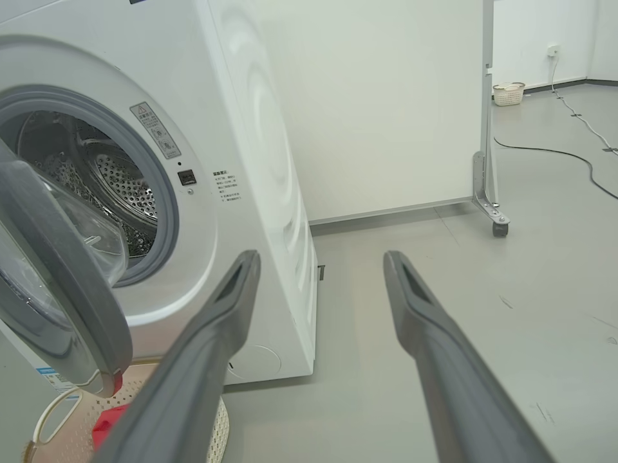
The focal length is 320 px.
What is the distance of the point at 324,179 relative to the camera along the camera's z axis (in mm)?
1075

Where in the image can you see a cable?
(591,177)

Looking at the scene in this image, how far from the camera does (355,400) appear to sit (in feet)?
1.923

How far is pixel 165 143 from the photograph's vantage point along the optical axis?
0.420 m

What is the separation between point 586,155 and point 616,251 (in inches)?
29.63

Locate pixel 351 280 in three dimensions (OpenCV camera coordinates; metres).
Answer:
(0.119, 0.139, 0.912)

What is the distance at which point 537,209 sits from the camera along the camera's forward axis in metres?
1.034

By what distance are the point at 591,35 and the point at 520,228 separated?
8.215 feet

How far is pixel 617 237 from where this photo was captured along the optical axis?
830 mm

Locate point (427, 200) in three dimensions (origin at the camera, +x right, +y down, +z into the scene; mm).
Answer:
(407, -109, 1105)

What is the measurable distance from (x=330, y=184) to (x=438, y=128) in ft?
1.247

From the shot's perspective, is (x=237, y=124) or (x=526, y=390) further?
(x=526, y=390)

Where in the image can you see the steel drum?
(123, 184)

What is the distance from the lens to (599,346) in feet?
1.878

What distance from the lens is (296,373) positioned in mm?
622

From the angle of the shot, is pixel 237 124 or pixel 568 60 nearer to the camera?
pixel 237 124

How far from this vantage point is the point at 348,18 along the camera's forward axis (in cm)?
84.4

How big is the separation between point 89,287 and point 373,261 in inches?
31.59

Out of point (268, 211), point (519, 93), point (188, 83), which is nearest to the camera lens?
point (188, 83)
